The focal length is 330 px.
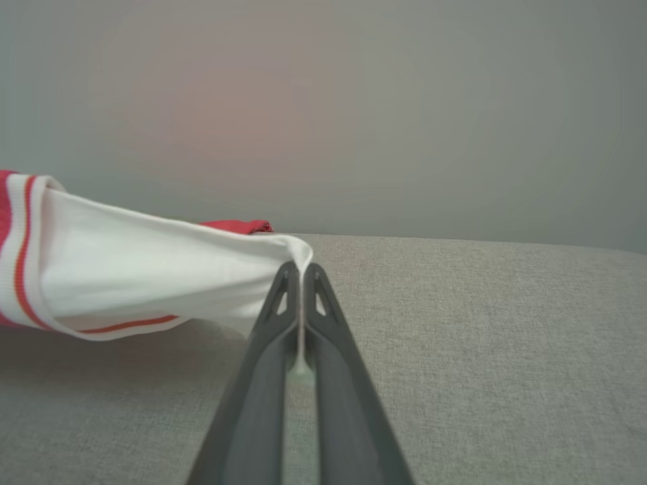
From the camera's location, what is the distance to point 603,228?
0.453 m

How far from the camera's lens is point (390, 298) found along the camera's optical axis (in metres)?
0.258

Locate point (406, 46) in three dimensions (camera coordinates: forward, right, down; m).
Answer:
(0.347, 0.085, -0.203)

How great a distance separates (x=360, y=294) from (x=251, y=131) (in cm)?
29.0

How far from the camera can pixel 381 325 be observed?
0.238 m

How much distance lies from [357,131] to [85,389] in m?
0.378

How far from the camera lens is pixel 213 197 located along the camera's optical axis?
51.5cm

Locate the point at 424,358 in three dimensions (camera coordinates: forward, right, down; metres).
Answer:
(0.219, 0.064, 0.075)

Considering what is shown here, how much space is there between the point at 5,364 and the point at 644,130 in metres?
0.619

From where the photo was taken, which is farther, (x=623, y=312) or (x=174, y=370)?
(x=623, y=312)

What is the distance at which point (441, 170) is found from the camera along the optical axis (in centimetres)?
43.5

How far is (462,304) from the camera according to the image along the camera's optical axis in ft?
0.839

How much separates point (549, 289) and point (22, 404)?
379 mm

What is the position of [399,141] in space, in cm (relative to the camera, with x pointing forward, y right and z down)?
(41.8, 9.4, -12.5)

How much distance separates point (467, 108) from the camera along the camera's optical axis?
38.1cm

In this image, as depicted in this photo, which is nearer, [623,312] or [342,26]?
[623,312]

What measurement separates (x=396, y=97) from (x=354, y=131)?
0.063 meters

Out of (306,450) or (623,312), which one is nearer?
(306,450)

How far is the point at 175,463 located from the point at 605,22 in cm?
48.2

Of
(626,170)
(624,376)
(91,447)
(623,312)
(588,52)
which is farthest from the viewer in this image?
(626,170)

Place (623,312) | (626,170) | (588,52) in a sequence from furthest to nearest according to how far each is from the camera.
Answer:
(626,170)
(588,52)
(623,312)

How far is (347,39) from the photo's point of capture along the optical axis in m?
0.350

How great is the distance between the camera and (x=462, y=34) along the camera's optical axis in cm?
33.2
